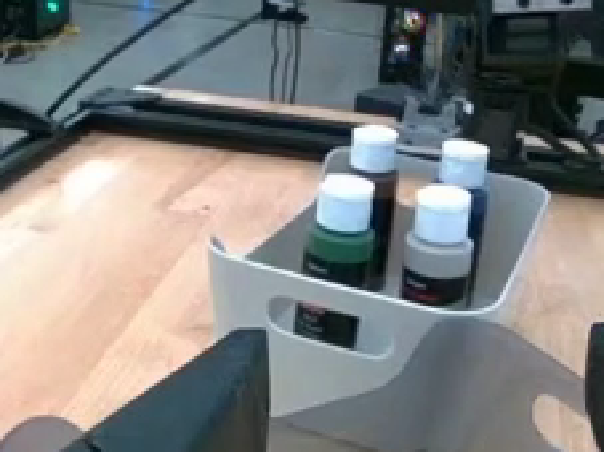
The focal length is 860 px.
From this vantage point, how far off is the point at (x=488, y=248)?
about 52.0 cm

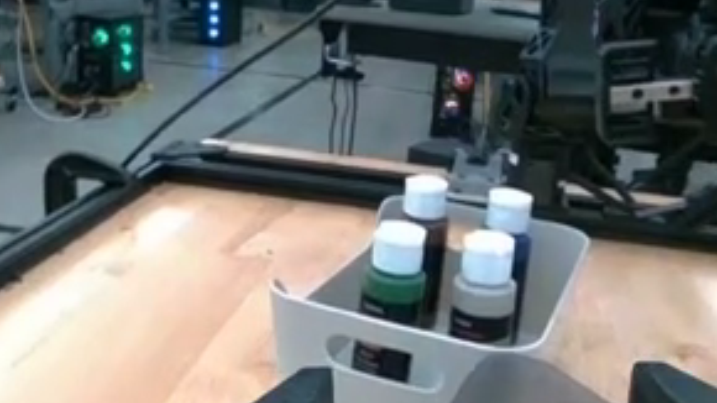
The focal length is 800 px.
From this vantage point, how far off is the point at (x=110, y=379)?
about 45.4 cm

